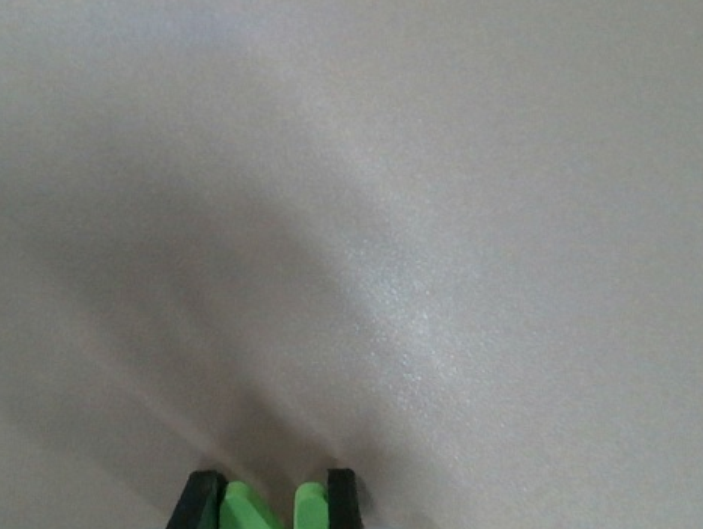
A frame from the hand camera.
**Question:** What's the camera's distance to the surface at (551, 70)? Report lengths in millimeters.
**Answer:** 162 mm

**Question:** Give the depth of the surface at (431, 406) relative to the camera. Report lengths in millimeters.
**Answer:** 160 mm

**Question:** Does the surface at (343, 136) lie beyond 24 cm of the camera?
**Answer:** No

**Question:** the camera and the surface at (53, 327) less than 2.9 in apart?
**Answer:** No

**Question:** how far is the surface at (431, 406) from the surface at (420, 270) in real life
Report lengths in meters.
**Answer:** 0.037 m

